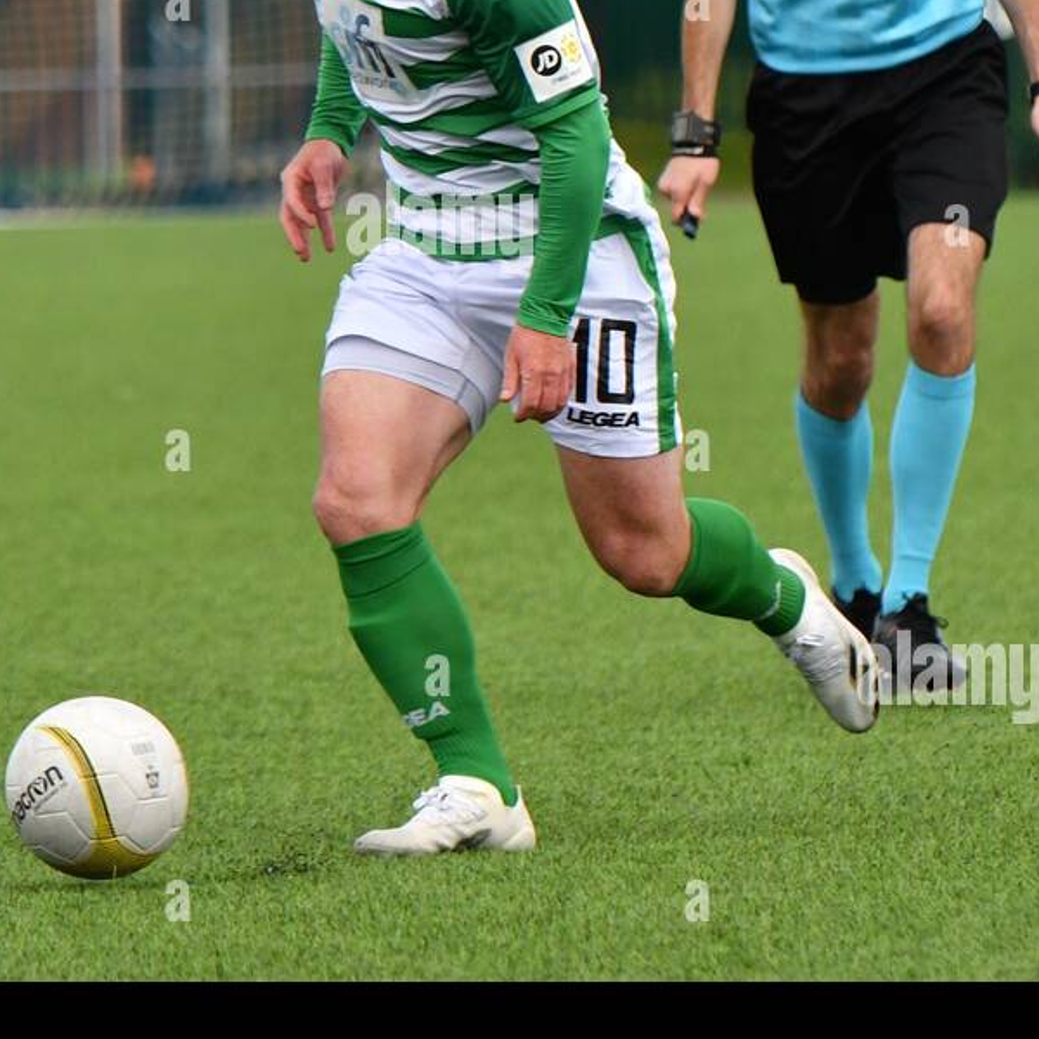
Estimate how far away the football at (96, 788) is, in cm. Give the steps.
Edge pixels: (3, 789), (190, 789)
Actual span ≈ 28.9 cm
Span in pixels = 190 − 3 = 187 px
Focal length ≈ 3770 px
Distance from the camera = focal length × actual span / span in pixels = 3770 × 28.9 / 187 = 582.6 cm
